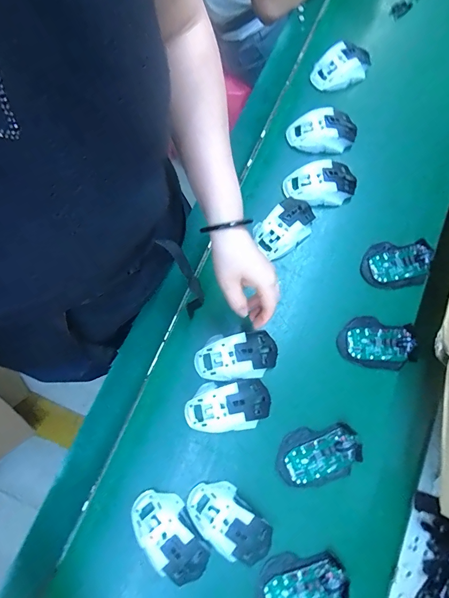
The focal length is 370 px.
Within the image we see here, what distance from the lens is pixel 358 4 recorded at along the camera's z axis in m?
0.736

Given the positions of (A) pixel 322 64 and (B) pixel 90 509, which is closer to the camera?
(B) pixel 90 509

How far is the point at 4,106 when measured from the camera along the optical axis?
0.585 ft

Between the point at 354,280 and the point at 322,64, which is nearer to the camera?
the point at 354,280

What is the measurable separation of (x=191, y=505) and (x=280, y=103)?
0.664 m

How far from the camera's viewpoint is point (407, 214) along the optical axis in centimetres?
70.6

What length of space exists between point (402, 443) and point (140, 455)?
0.367 m

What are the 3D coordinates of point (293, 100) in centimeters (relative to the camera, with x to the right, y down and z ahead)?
(12.4, -35.8, 65.8)

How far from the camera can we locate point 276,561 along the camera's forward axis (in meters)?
0.473

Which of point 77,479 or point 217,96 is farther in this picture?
point 77,479

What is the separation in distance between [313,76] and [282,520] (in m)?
0.717

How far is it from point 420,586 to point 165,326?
47.9 centimetres

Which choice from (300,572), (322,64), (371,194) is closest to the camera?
(300,572)

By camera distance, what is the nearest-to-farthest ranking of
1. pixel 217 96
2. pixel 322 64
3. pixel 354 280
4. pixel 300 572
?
pixel 217 96, pixel 300 572, pixel 354 280, pixel 322 64

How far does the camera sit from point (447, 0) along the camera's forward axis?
705 mm

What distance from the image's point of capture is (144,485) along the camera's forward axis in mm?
490

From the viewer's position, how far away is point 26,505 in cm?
102.0

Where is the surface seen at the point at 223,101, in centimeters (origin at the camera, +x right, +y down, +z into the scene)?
(-0.1, -20.6, 38.1)

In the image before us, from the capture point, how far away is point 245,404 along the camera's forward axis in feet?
1.622

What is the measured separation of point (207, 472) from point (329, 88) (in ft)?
2.188

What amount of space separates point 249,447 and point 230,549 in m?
0.119

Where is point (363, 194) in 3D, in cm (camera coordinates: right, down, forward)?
(30.5, -22.9, 80.0)

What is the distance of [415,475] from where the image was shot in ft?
1.680
